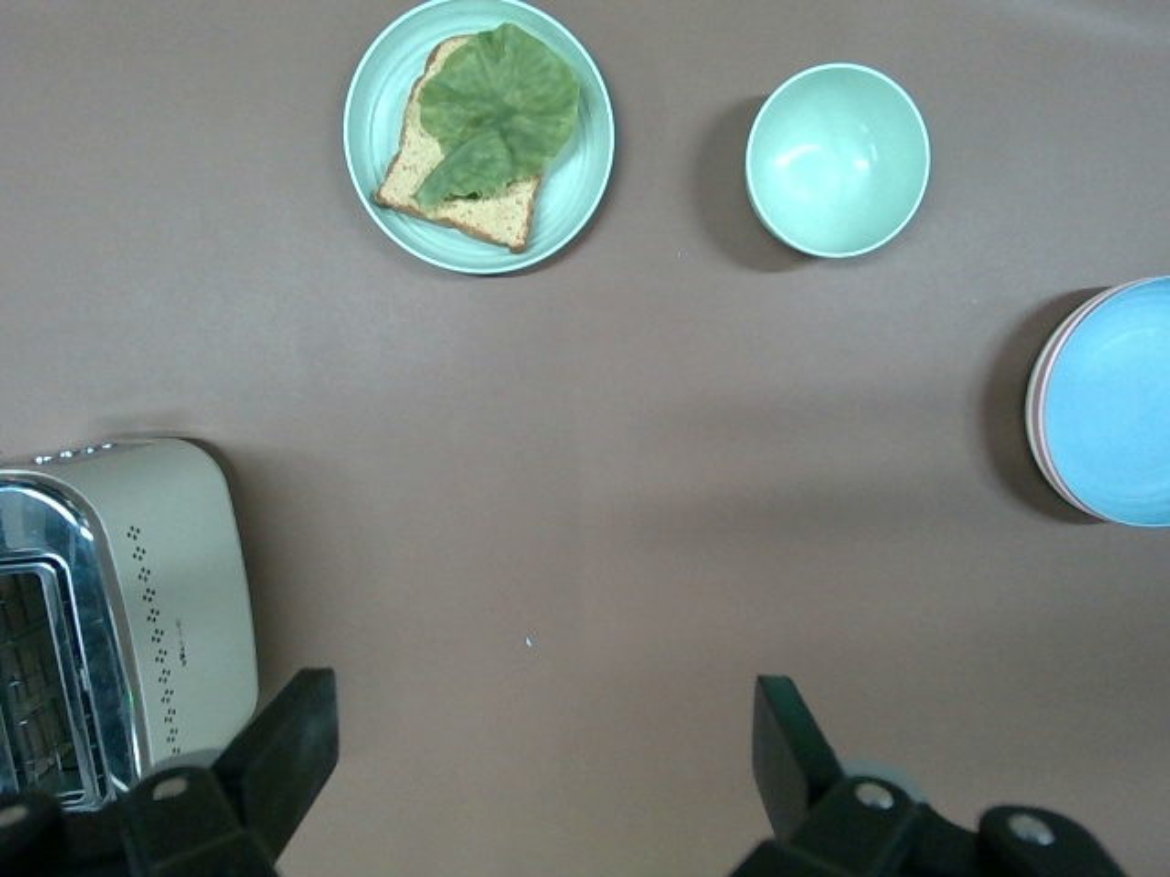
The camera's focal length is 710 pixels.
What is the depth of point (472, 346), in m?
0.564
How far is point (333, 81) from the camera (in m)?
0.536
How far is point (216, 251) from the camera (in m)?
0.546
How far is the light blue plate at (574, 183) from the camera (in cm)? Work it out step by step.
Physical size ~ 20.2 cm
Opposite edges: (344, 137), (615, 137)
Size in the image = 615 - 344 = 271 px
Depth = focal length * physical size / size in the image = 710 * 20.2 / 271 = 52.9 cm
